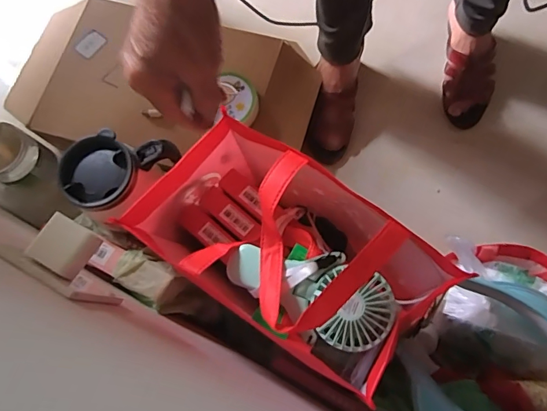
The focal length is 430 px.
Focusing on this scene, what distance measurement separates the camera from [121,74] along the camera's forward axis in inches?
28.57

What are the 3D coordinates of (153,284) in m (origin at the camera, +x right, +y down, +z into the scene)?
(-0.136, 0.090, 0.500)

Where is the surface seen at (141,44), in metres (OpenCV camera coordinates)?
(-0.084, -0.102, 0.281)

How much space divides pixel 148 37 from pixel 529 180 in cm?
65.1

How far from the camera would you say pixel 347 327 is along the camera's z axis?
412 millimetres

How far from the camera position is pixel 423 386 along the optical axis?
47.0cm

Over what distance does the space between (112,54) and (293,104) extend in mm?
311

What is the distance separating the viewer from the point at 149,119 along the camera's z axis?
0.685 m

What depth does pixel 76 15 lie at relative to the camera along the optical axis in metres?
0.762

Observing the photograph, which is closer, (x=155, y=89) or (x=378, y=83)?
(x=155, y=89)

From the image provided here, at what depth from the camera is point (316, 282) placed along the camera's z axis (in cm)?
43.8

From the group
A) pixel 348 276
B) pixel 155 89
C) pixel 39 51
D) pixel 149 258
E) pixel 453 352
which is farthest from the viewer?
pixel 39 51

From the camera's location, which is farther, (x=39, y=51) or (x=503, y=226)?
(x=39, y=51)

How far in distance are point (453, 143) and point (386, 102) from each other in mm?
140

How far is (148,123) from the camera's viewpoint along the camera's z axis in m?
0.683

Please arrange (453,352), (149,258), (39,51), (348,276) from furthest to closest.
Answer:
(39,51) → (453,352) → (149,258) → (348,276)

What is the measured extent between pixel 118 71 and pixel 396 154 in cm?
48.4

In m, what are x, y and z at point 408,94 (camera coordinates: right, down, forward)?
(0.247, -0.203, 0.769)

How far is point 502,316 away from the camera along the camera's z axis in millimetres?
516

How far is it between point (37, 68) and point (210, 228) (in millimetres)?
456

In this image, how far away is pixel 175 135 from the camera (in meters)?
0.667

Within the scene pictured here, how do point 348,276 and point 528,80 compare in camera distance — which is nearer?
point 348,276

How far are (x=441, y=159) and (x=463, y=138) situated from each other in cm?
5.9
